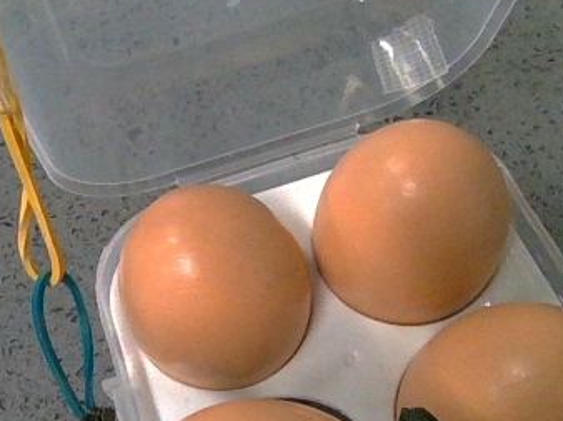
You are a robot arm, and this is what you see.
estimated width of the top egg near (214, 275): 4.0 cm
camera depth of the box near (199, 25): 24.9 cm
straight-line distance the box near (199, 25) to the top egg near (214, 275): 15.5 cm
